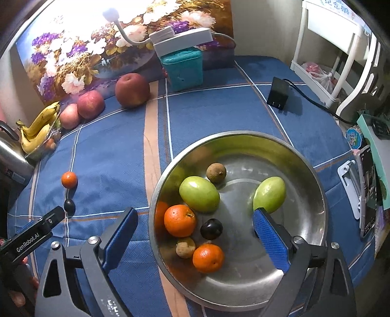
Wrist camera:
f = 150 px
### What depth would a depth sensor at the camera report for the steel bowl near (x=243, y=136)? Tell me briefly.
0.198 metres or so.

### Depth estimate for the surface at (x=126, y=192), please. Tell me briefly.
Roughly 0.211 metres.

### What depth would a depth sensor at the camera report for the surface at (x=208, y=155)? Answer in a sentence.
Its depth is about 0.206 metres.

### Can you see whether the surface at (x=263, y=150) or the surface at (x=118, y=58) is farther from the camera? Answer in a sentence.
That's the surface at (x=118, y=58).

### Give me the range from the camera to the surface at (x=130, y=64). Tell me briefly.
Close to 0.280 metres.

